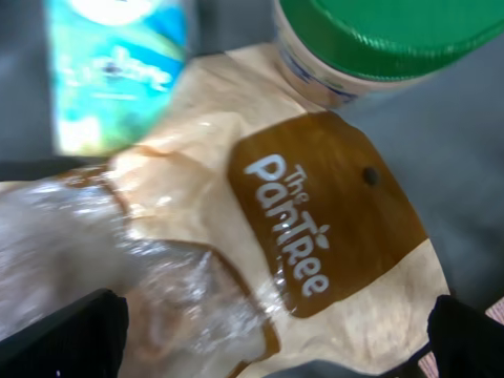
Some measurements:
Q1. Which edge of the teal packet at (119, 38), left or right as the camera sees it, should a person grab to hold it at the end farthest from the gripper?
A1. Left

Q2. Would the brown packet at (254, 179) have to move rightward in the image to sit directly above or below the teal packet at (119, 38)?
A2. No

